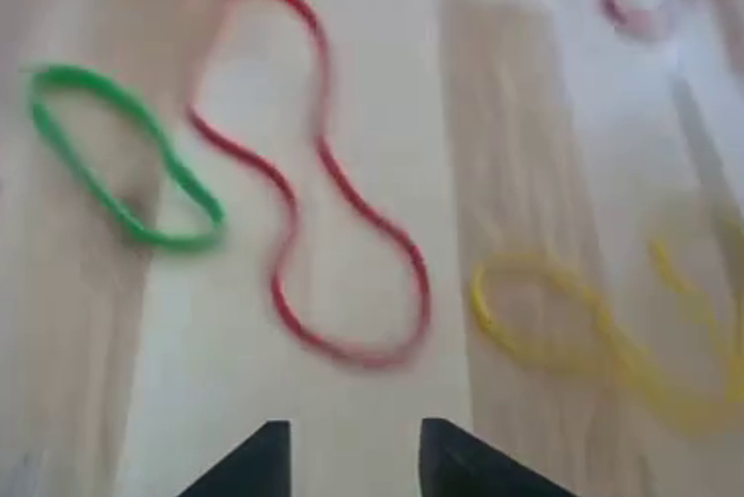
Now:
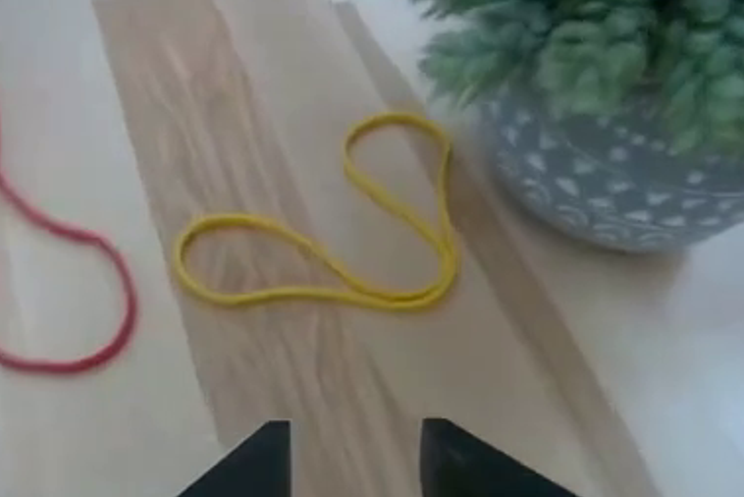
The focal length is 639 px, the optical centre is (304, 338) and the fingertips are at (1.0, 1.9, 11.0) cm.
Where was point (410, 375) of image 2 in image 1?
[676, 482]
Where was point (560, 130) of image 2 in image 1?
out of view
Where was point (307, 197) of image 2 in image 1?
[606, 259]
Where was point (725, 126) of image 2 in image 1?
out of view
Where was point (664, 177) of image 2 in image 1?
out of view
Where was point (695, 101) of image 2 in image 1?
out of view
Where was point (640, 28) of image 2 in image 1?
out of view
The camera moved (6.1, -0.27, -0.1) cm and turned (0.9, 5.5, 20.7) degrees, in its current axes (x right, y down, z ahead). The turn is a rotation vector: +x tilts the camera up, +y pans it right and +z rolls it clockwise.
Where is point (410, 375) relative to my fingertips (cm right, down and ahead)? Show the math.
Same point in image 1: (676, 482)
Lens distortion: small
Without the rotation = (676, 482) rotated by (-0.9, -5.5, -20.7) degrees = (626, 361)
Parallax in x = 626 - 410 = 216 px
Pixels from centre = 626 - 304 = 322 px
Depth = (focal length * move right - pixels from centre * move ahead) / parallax = (639 * 6.1 - 322 * (-0.1)) / 216 = (3897.9 - (-32.2)) / 216 = 3930.1 / 216 = 18.2 cm
Right of the camera = (x - centre x) * depth / focal length = (410 - 304) * 18.2 / 639 = 3.0 cm
Down from the camera = (y - centre y) * depth / focal length = (375 - 338) * 18.2 / 639 = 1.1 cm
Offset = (right, down, depth) - fingertips = (3.0, 1.1, 18.2) - (1.0, 1.9, 11.0) = (2.0, -0.8, 7.2) cm
Between the fingers? no
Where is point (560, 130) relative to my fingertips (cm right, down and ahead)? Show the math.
Same point in image 1: out of view, so can't triangulate
Estimated depth: about 16.9 cm
Right of the camera = (x - centre x) * depth / focal length = (560 - 304) * 16.9 / 639 = 6.8 cm
Down from the camera = (y - centre y) * depth / focal length = (130 - 338) * 16.9 / 639 = -5.5 cm
Offset = (right, down, depth) - fingertips = (6.8, -5.5, 16.9) - (1.0, 1.9, 11.0) = (5.8, -7.4, 5.9) cm
Between the fingers? no
